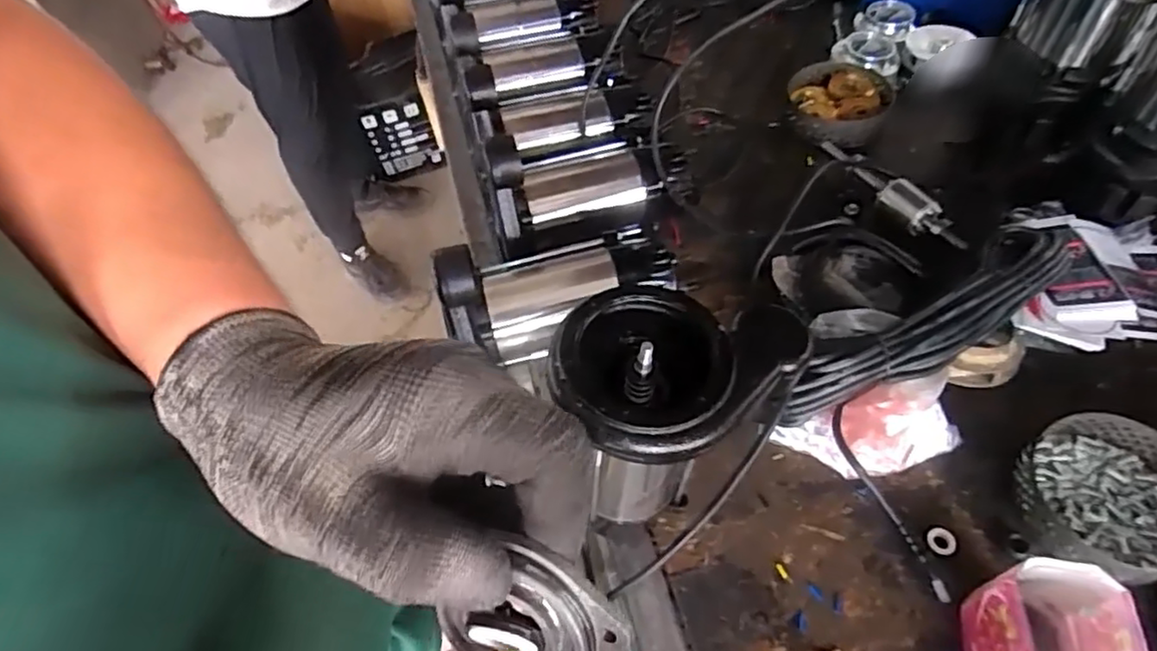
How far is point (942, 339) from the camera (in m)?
0.583
